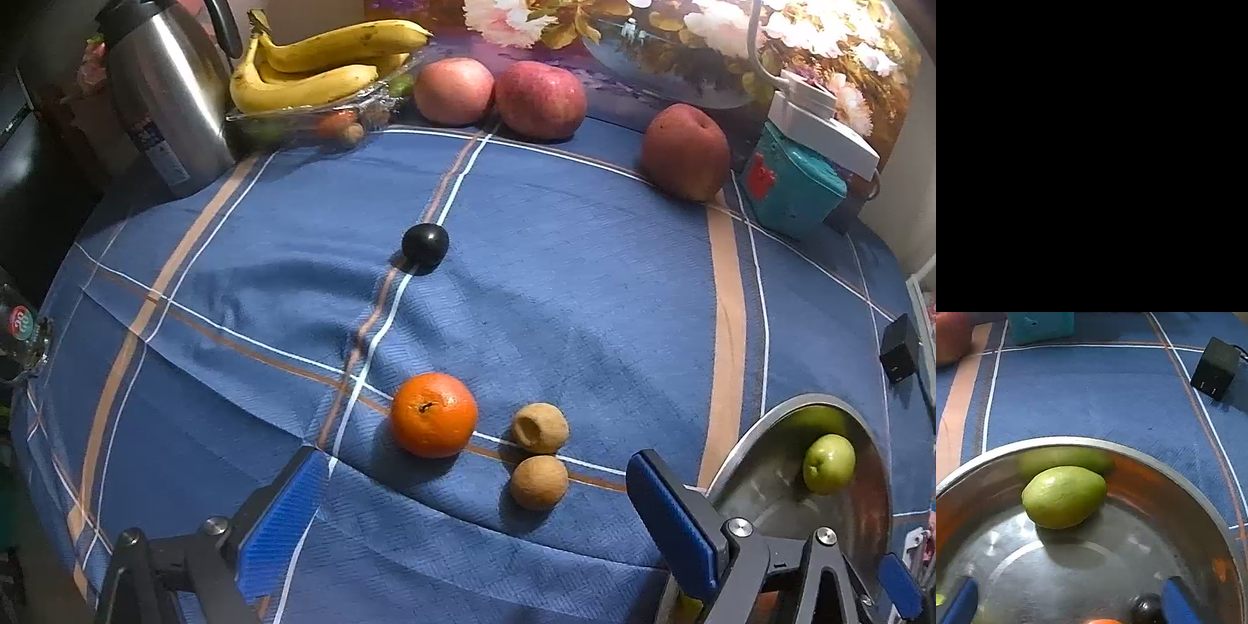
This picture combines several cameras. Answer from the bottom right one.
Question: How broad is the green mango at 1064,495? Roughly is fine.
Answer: 2 in

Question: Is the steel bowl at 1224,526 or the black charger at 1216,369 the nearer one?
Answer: the steel bowl

